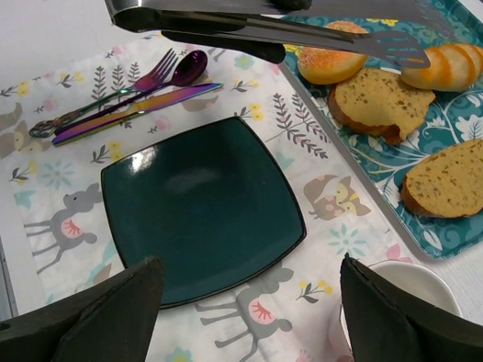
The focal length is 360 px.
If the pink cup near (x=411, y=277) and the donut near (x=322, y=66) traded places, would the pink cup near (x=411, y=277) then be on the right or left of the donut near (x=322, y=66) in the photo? Left
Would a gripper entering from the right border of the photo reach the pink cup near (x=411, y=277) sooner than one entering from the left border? Yes
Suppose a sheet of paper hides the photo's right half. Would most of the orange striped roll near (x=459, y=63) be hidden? Yes
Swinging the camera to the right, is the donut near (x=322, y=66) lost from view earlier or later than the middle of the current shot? Later
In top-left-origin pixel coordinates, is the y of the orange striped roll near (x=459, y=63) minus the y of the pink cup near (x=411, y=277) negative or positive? Negative
